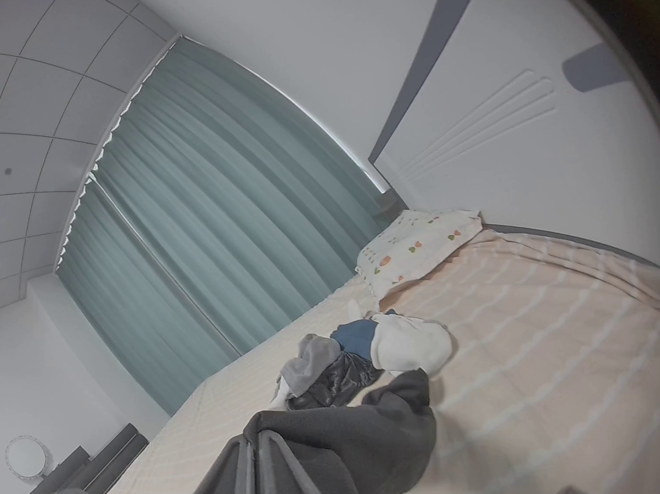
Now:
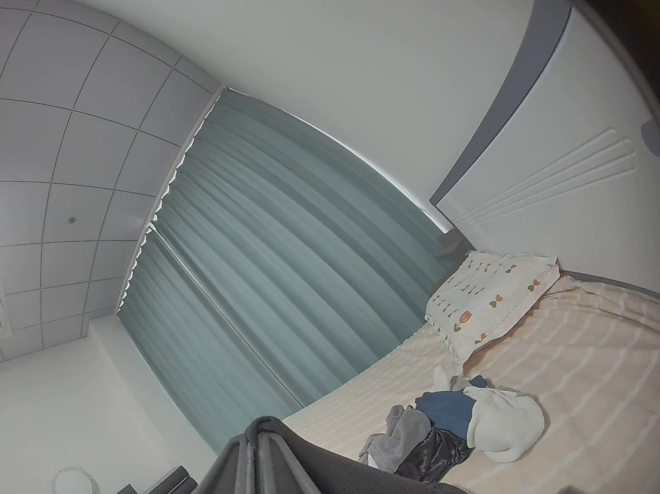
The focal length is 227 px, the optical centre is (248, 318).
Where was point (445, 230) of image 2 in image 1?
[382, 190]
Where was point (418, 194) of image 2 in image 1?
[358, 153]
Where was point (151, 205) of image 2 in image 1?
[91, 154]
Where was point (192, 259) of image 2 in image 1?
[132, 210]
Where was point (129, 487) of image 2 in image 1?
[80, 449]
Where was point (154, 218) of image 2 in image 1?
[94, 168]
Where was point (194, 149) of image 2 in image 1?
[141, 95]
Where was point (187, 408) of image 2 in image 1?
[132, 366]
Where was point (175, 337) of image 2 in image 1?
[116, 293]
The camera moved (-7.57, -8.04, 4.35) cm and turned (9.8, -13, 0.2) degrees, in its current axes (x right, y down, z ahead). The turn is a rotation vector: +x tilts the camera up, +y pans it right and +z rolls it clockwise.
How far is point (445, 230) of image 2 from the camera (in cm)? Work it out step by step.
In image 1: (382, 190)
Lens distortion: too large to triangulate
Depth by eye ≈ 107.1 cm
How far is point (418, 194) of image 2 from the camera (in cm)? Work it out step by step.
In image 1: (358, 153)
Lens distortion: too large to triangulate
Depth by eye ≈ 99.9 cm
